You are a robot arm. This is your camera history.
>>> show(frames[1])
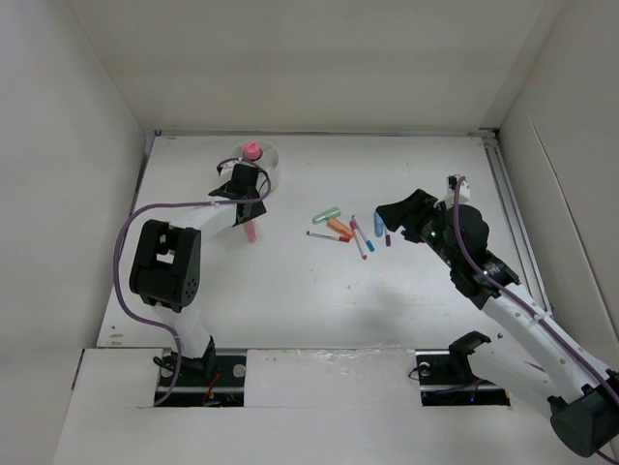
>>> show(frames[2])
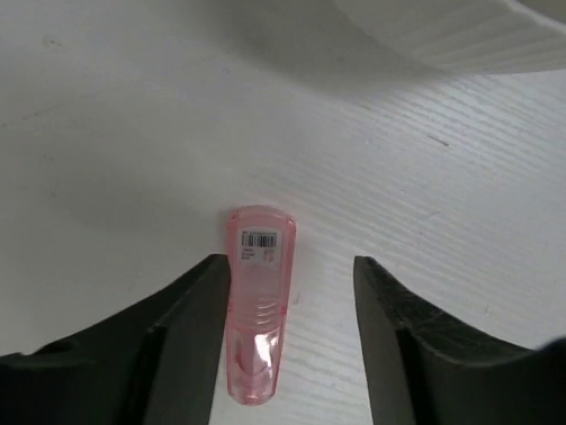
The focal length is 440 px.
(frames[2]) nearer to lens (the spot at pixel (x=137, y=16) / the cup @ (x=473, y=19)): The cup @ (x=473, y=19).
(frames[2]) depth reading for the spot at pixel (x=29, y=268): 17.9 cm.
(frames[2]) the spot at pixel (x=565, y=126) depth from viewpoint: 18.2 cm.
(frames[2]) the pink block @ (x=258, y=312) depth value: 18.2 cm.
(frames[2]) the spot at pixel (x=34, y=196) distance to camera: 17.4 cm.
